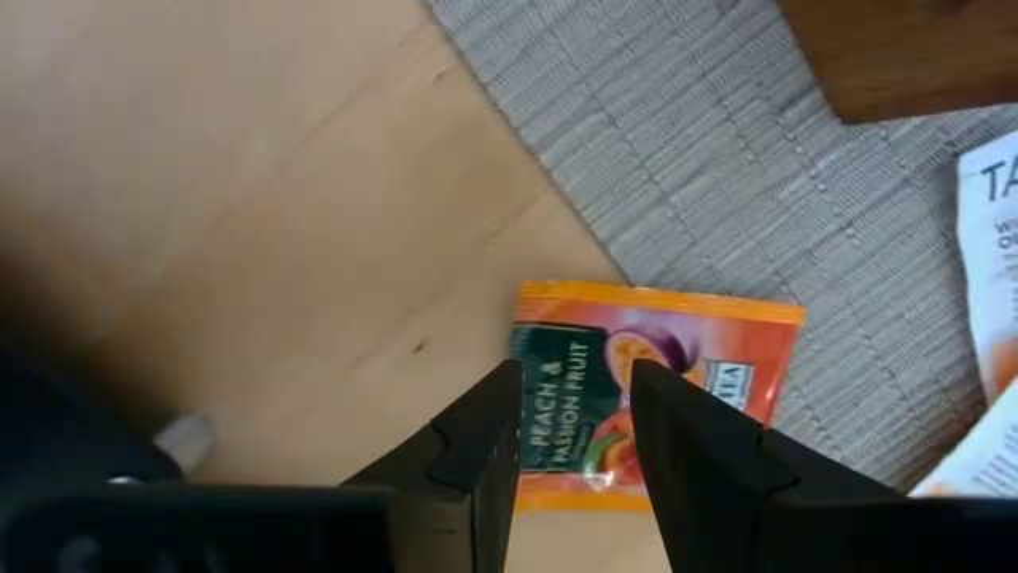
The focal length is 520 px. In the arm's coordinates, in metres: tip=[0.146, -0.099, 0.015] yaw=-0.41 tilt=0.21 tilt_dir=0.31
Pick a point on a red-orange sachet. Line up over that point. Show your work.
Red-orange sachet: pixel (614, 416)
Spot straight below the gripper: (540, 351)
Gap right in the image ~ 0.020 m
Gap up in the image ~ -0.019 m
Image right, in the arm's axes = (cos(yaw), sin(yaw)) = (cos(-0.41), sin(-0.41)) = (0.917, -0.399)
Image up, in the arm's axes = (-sin(yaw), cos(yaw)) = (0.399, 0.917)
Move = gap right * image right + gap up * image up = 0.020 * (0.917, -0.399) + (-0.019) * (0.399, 0.917) = (0.011, -0.025) m
Target = tip + move = (0.146, -0.099) + (0.011, -0.025) = (0.157, -0.124) m
Length of the move = sqrt(0.011**2 + (-0.025)**2) = 0.027 m
Lined up before moving (within 0.02 m)? 0.027 >= 0.02, so no
